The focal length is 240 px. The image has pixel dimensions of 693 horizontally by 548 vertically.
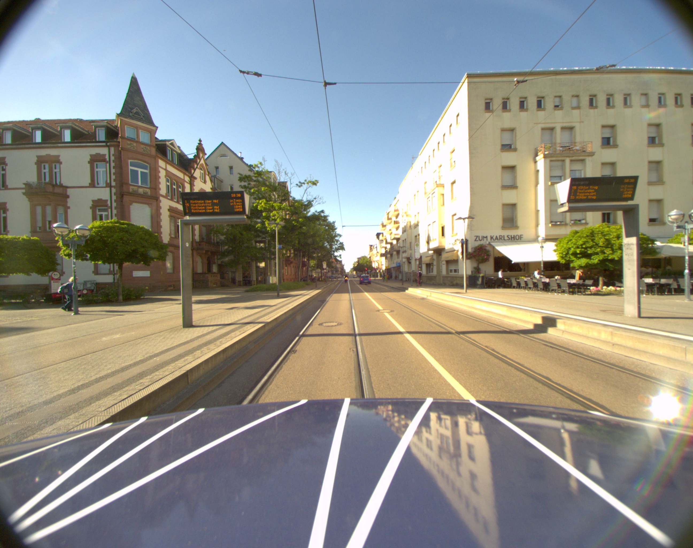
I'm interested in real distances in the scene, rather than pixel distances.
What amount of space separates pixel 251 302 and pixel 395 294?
10708 millimetres

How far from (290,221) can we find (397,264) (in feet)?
99.7

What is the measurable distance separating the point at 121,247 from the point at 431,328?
17.3 m

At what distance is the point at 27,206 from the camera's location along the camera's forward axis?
21.8 meters

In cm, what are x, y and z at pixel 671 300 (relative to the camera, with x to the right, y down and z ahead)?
(1503, 110, 1131)

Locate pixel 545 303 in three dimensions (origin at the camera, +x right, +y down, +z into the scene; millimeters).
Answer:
(8259, 1123, 10181)

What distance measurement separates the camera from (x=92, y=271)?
2181 cm

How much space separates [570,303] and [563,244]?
26.3 feet

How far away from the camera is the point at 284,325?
7625 mm

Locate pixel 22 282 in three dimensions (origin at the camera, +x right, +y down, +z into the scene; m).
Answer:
(-29.22, 0.49, 21.84)

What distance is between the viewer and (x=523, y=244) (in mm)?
20568

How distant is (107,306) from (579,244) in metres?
28.3

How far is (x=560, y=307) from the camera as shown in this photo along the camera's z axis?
29.6 ft

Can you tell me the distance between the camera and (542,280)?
17.5 metres

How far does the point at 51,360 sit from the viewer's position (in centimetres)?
466

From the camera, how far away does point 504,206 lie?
2142cm

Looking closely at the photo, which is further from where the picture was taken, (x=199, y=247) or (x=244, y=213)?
(x=199, y=247)

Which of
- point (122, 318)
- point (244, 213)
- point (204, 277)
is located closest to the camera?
point (244, 213)

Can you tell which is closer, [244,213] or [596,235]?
[244,213]

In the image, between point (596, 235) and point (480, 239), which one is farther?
point (480, 239)

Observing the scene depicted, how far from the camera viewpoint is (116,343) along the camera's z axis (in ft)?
18.8

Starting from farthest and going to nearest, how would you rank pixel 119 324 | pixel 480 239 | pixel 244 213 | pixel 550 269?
pixel 550 269 → pixel 480 239 → pixel 119 324 → pixel 244 213

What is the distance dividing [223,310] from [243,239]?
23.3 m
